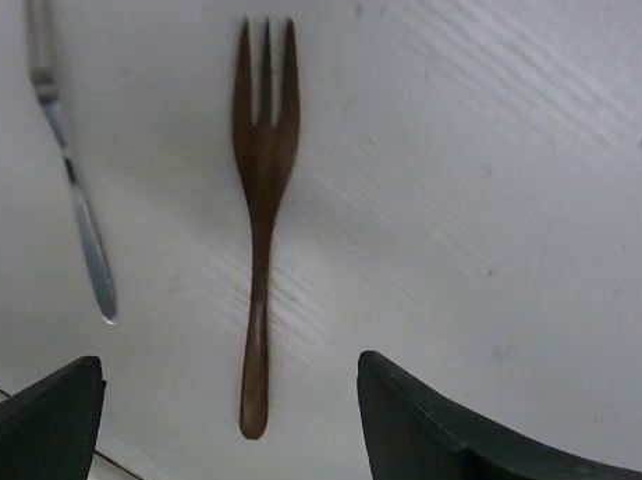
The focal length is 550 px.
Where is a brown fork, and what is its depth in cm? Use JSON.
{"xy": [266, 144], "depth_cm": 19.3}
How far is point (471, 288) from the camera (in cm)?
20.8
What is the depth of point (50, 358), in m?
0.243
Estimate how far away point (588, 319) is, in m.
0.208
